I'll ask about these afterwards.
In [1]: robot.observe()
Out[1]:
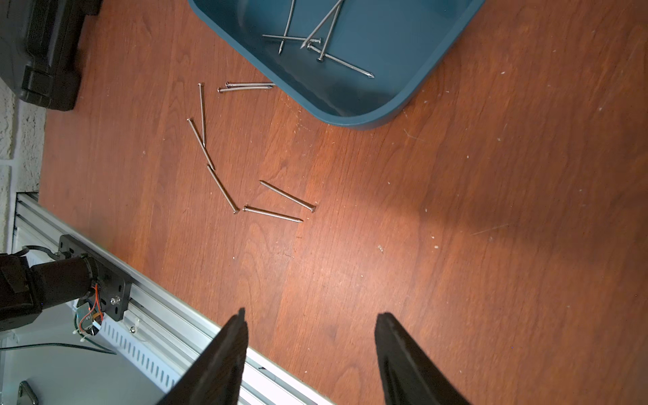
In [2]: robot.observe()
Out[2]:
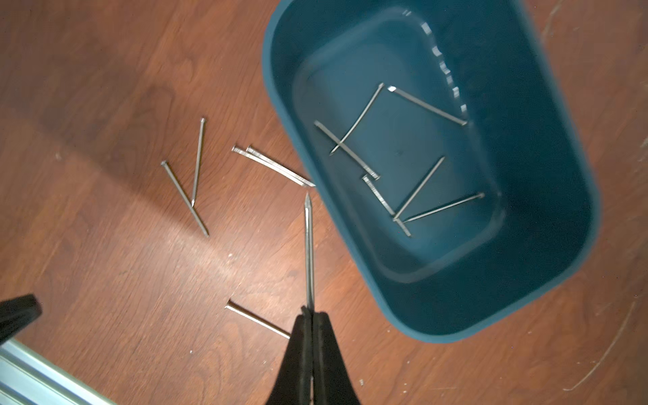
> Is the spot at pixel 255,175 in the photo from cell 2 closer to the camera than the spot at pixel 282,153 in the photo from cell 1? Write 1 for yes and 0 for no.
1
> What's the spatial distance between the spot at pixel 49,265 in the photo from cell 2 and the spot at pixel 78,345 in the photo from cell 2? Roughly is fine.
78 mm
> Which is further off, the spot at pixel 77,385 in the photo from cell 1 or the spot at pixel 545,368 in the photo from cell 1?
The spot at pixel 77,385 in the photo from cell 1
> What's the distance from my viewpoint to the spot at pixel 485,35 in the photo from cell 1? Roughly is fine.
178 mm
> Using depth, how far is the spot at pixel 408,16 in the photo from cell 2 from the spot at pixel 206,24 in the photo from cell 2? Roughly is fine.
177 mm
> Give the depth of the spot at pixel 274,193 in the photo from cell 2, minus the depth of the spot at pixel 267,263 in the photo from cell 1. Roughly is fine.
-45 mm
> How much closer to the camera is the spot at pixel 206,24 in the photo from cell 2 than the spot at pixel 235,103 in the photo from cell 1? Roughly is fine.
69 mm
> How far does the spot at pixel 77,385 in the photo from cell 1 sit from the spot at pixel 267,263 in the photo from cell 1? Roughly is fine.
452 mm
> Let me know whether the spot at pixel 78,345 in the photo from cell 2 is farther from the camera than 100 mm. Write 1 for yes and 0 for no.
1
